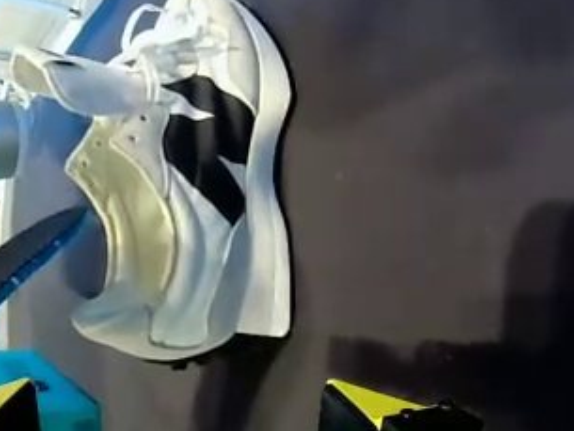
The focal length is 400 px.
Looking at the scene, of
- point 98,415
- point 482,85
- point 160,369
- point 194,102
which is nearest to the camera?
point 482,85

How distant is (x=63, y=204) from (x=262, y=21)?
1.512ft

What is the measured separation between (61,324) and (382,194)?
53.0 centimetres

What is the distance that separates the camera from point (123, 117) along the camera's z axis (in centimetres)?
20.4

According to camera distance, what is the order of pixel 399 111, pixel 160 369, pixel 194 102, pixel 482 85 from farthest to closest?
pixel 160 369, pixel 194 102, pixel 399 111, pixel 482 85

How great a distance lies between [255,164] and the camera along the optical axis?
0.251 meters

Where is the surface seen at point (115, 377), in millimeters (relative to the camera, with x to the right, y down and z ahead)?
(-185, 183, 389)

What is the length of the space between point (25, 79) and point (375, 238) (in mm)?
220

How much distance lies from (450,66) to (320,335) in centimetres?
16.9

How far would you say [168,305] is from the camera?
19.6 cm

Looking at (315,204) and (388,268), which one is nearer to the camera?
(388,268)

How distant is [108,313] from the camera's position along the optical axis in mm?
187

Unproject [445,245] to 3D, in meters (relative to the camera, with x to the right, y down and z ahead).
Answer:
(0.081, 0.014, 0.189)

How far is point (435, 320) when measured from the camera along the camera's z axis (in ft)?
0.612

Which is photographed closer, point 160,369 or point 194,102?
point 194,102

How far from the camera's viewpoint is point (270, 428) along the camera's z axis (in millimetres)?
242

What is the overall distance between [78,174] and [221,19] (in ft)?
0.481

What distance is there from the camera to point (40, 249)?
139 millimetres

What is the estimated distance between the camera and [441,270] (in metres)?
0.189

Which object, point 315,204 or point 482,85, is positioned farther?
point 315,204

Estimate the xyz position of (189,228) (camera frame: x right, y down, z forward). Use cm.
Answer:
(-5.1, 0.7, 20.3)

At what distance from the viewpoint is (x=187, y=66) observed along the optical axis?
0.811ft

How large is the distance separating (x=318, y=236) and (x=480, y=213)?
0.100m
